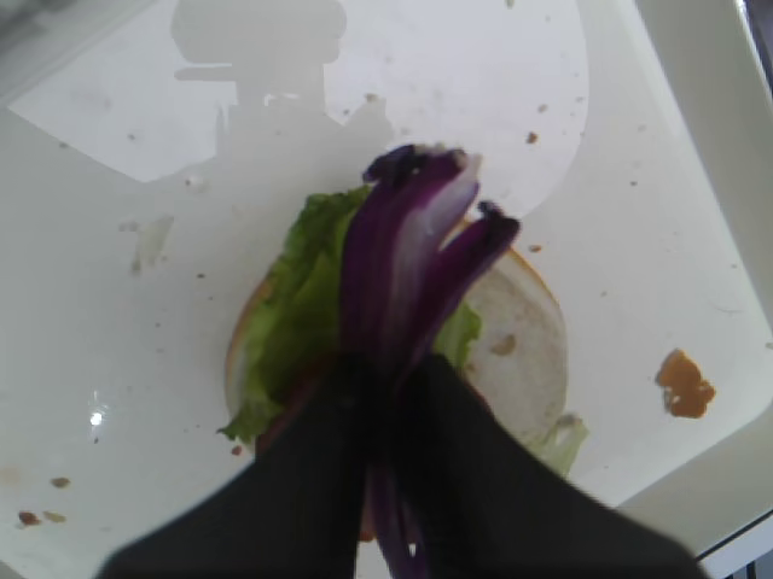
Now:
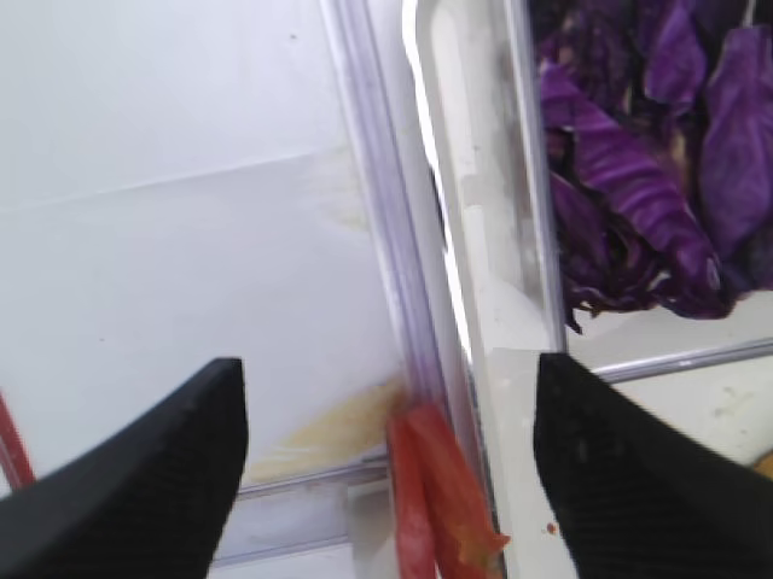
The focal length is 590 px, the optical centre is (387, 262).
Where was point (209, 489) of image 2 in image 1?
on the gripper
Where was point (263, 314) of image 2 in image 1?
out of view
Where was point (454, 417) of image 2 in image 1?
out of view
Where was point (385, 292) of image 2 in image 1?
out of view
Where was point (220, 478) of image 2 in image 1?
on the gripper
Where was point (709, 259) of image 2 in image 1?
out of view
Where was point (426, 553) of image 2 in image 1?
out of view
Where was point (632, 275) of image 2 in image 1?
out of view
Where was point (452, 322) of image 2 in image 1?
out of view
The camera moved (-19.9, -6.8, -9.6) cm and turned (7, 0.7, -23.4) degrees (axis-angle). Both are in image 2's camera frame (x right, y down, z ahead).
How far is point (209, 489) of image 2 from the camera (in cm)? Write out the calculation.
Same point in image 1: it moves with the camera, so can't triangulate
Depth ≈ 9.7 cm
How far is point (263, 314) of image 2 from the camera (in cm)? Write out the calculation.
Same point in image 1: out of view, so can't triangulate
Depth ≈ 22.5 cm
